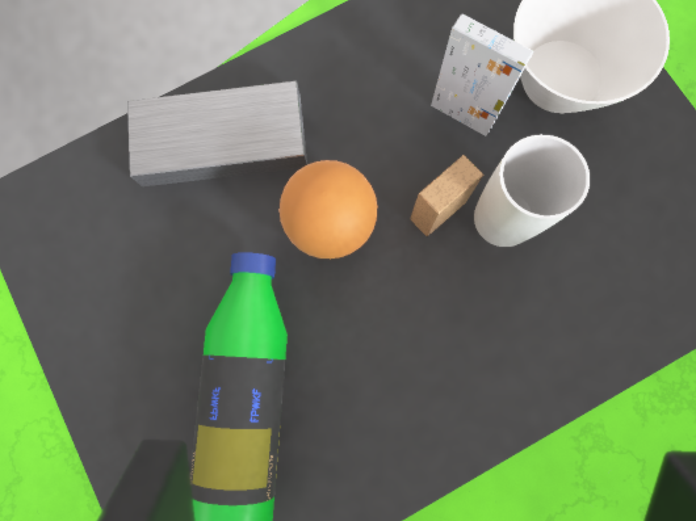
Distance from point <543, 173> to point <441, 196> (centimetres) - 7.4 centimeters
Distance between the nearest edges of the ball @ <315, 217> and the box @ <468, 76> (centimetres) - 8.8 centimeters
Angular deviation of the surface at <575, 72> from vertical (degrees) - 90°
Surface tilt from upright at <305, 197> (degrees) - 67°
